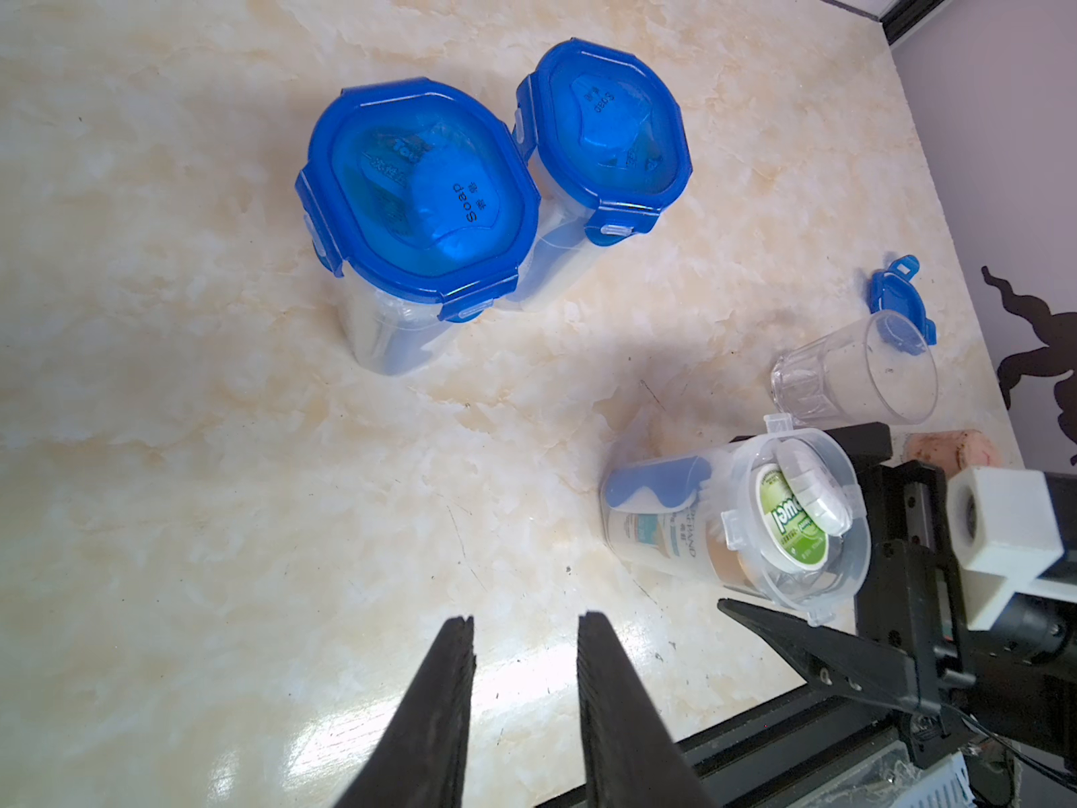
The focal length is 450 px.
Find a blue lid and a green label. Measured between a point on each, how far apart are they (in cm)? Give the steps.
Blue lid: at (414, 186), depth ≈ 16.3 cm
Green label: at (791, 528), depth ≈ 20.1 cm
Gap in the image plane ≈ 20.3 cm
Depth gap = 20.1 − 16.3 = 3.8 cm
Distance = √(gap in the image plane² + depth gap²) = √(20.3² + 3.8²) = 20.7 cm
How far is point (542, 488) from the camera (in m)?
0.313
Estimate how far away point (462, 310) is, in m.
0.171
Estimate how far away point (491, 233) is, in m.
0.172
